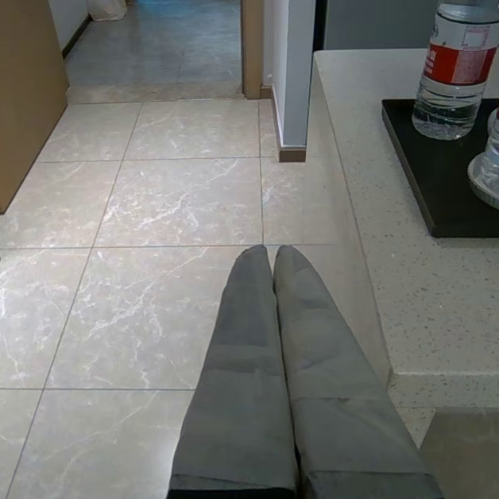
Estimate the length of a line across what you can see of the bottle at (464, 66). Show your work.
Physical size ≈ 6.1 cm
Edges: (426, 57), (488, 72)
Size in pixels = √((488 - 426)² + (72 - 57)²) = 64 px
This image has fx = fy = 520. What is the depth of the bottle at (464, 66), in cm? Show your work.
Depth = focal length × physical size / size in pixels = 520 × 6.1 / 64 = 49.6 cm
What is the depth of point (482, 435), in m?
1.21
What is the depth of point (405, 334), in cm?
37.3
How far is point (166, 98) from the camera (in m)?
2.91
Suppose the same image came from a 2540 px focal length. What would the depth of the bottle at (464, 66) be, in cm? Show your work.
Depth = focal length × physical size / size in pixels = 2540 × 6.1 / 64 = 242.1 cm
